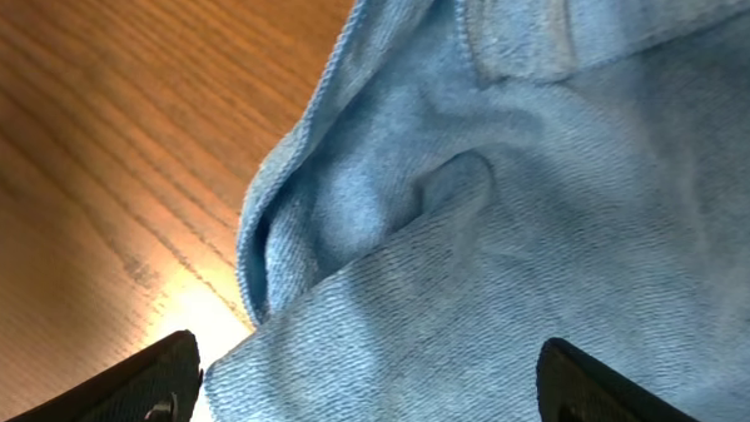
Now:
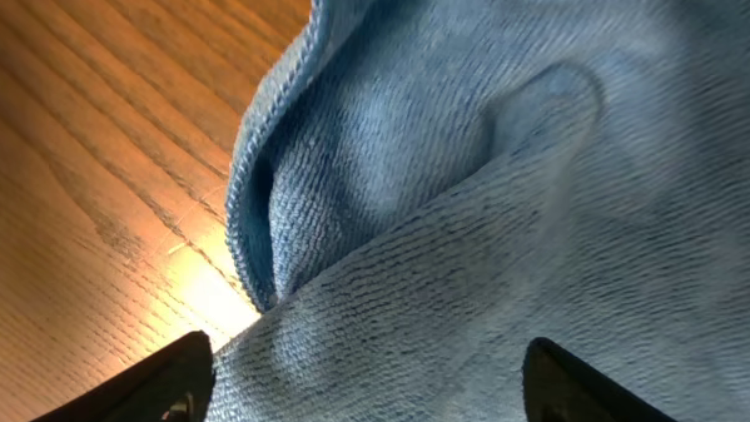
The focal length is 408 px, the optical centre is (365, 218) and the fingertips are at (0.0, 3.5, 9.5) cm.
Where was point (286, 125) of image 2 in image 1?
[280, 193]
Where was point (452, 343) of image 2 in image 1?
[394, 340]
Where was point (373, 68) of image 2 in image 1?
[340, 151]
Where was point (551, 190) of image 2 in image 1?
[458, 236]
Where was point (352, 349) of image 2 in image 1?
[325, 344]
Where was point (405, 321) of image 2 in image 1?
[361, 324]
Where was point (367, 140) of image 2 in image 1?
[335, 201]
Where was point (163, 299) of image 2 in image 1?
[173, 321]
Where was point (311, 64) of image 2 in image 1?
[301, 156]
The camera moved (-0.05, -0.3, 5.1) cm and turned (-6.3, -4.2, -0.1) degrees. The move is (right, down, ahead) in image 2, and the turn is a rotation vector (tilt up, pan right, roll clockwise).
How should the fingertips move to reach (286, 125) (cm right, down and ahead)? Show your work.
In image 1: (280, 193)
Lens distortion: small
Corrected for the turn = (280, 193) rotated by (6.3, 4.2, 0.1) degrees = (310, 148)
Parallax in x = 310 - 286 = 24 px
Pixels from centre = 310 - 365 = -55 px
Depth = (focal length × move right - pixels from centre × move ahead) / parallax = (408 × (-0.05) - (-55) × 5.1) / 24 = (-20.4 - (-280.5)) / 24 = 260.1 / 24 = 10.8 cm
Right of the camera = (x - centre x) × depth / focal length = (286 - 365) × 10.8 / 408 = -2.1 cm
Down from the camera = (y - centre y) × depth / focal length = (125 - 218) × 10.8 / 408 = -2.5 cm
From the fingertips = (right, down, depth) - fingertips = (-2.1, -2.5, 10.8) - (0.0, 3.5, 9.5) = (-2.1, -6.0, 1.3) cm
Would closing now pinch that exact spot? no
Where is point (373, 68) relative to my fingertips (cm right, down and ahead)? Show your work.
In image 1: (340, 151)
Lens distortion: small
Corrected for the turn = (340, 151) rotated by (6.3, 4.2, 0.1) degrees = (370, 104)
Parallax in y = 104 - 68 = 36 px
Pixels from centre = 104 - 218 = -114 px
Depth = (focal length × move down - pixels from centre × move ahead) / parallax = (408 × (-0.3) - (-114) × 5.1) / 36 = (-122.4 - (-581.4)) / 36 = 459 / 36 = 12.8 cm
Right of the camera = (x - centre x) × depth / focal length = (373 - 365) × 12.8 / 408 = 0.3 cm
Down from the camera = (y - centre y) × depth / focal length = (68 - 218) × 12.8 / 408 = -4.7 cm
From the fingertips = (right, down, depth) - fingertips = (0.3, -4.7, 12.8) - (0.0, 3.5, 9.5) = (0.3, -8.2, 3.3) cm
Would closing now pinch that exact spot? no
